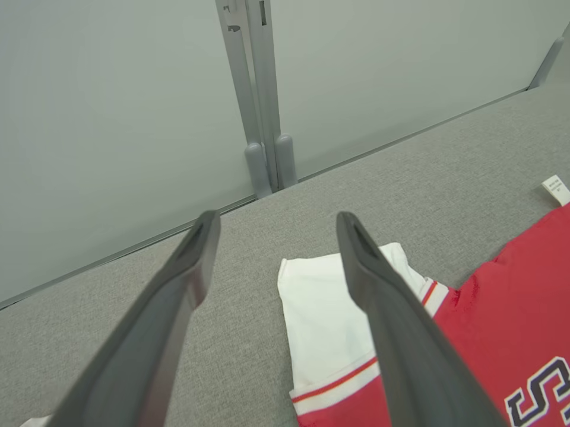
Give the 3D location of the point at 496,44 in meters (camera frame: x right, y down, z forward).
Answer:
(0.552, -0.442, 0.749)

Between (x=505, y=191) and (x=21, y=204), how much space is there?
29.35 inches

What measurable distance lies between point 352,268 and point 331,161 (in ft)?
2.36

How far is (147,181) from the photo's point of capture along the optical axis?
0.57 metres

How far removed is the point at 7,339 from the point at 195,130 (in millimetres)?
412

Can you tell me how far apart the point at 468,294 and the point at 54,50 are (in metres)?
0.56

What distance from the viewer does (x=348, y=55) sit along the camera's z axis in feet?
1.86

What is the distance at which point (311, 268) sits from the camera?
293 mm

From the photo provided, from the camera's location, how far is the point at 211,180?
0.65 meters

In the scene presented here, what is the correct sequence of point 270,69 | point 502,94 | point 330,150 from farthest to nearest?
point 502,94
point 330,150
point 270,69

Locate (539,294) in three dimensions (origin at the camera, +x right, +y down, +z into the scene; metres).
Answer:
(0.222, 0.071, 0.259)

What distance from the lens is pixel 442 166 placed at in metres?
0.38

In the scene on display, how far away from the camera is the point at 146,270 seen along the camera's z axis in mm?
320

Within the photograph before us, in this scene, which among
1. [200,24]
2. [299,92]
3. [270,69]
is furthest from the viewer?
[299,92]

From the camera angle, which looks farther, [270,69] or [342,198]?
[270,69]

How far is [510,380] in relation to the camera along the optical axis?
0.742ft

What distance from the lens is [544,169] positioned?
36.2cm

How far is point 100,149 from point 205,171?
20.6 centimetres

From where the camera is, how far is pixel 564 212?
315mm

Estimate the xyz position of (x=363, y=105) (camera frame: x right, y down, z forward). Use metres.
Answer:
(0.184, -0.257, 0.686)

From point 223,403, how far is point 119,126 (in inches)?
17.68

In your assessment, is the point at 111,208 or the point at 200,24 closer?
the point at 200,24
